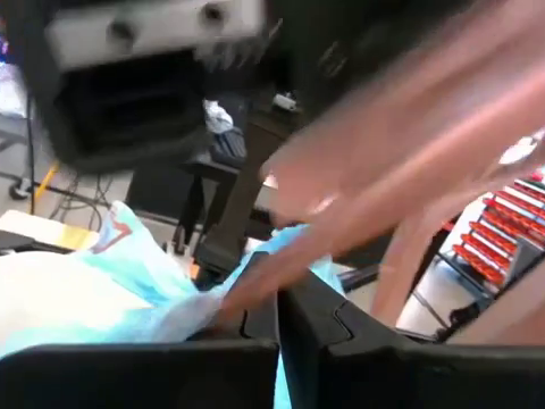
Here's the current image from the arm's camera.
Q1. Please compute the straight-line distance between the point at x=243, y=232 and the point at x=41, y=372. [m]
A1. about 0.548 m

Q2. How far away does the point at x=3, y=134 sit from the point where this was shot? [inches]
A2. about 84.1 in

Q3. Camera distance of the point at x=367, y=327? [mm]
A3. about 65 mm

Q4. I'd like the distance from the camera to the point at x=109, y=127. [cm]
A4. about 8.5 cm

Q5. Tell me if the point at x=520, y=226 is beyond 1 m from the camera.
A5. yes

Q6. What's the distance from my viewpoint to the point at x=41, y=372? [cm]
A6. about 3.3 cm

